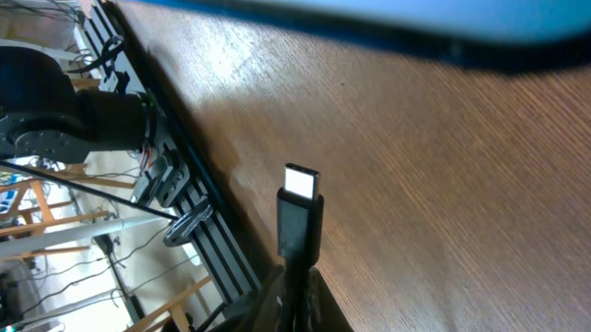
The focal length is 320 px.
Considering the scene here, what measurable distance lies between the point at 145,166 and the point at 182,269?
4.855ft

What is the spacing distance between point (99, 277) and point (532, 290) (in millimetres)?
2565

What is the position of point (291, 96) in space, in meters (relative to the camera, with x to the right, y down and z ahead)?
(-0.003, -0.060, 0.276)

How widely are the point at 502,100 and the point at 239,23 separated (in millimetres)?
233

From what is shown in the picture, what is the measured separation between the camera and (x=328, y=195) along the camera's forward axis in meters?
0.262

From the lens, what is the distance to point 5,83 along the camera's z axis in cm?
24.1

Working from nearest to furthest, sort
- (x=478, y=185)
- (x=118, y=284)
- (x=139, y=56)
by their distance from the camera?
(x=478, y=185), (x=139, y=56), (x=118, y=284)

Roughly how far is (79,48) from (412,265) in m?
2.820

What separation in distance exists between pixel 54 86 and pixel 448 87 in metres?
0.309

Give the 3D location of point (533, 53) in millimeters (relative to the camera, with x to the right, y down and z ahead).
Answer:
(137, -65, 179)

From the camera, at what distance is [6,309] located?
8.265 feet

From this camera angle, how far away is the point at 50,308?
264.3 centimetres

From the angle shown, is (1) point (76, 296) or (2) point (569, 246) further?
(1) point (76, 296)

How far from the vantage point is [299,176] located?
8.9 centimetres

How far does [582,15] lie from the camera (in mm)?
167

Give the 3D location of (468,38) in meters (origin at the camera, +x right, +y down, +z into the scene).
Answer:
(0.109, -0.080, 0.197)

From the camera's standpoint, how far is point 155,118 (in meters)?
0.345

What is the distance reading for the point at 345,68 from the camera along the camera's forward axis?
9.68 inches

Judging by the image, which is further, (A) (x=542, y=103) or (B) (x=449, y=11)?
(B) (x=449, y=11)

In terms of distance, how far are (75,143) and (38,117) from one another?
0.041 m

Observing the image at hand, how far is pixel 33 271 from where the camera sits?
2746 mm

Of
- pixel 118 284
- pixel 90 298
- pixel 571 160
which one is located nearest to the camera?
pixel 571 160

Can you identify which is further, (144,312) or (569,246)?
(144,312)
